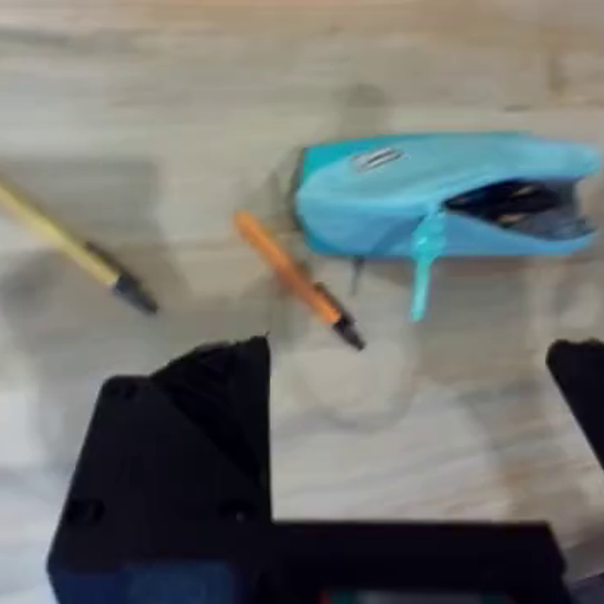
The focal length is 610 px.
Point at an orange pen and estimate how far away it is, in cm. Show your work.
Pixel: (312, 292)
Edge pixels: (235, 216), (364, 345)
Span in pixels = sqrt((364 - 235)^2 + (345 - 216)^2) = 182 px
Real span ≈ 14.5 cm
Distance from the camera = focal length * real span / span in pixels = 610 * 14.5 / 182 = 48.6 cm
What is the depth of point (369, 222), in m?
0.41
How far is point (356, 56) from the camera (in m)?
0.46
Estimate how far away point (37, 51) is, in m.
0.39
